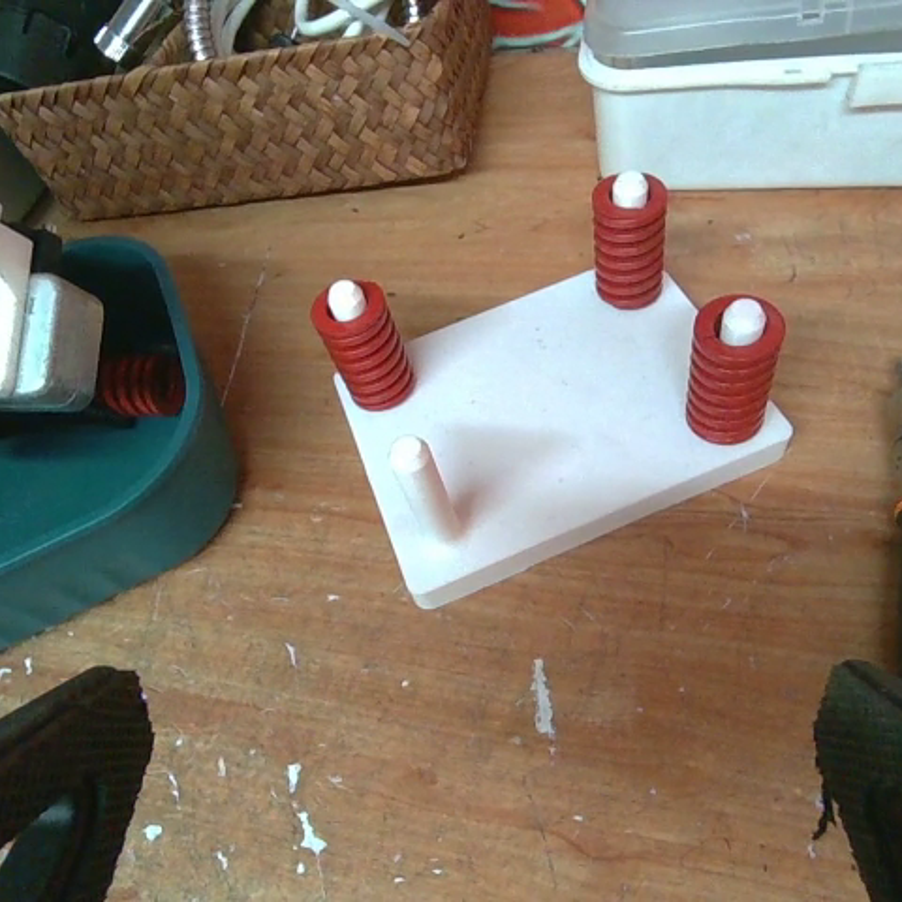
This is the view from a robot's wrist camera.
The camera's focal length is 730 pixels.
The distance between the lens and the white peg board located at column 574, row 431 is 11.7 inches.
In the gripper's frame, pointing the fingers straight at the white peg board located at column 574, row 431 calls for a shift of 1.4 inches to the right and 2.2 inches down.
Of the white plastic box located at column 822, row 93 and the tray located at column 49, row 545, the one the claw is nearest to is the tray.
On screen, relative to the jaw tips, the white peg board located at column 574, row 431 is higher.
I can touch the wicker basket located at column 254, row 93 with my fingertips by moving 4.7 inches to the left, 2.6 inches up and 13.4 inches forward.
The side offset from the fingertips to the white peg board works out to 1.4 inches to the right.
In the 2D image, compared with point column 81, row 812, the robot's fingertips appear higher.
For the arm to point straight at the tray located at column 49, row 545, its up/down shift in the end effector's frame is 2.6 inches down.
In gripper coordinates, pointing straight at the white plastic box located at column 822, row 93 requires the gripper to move up.
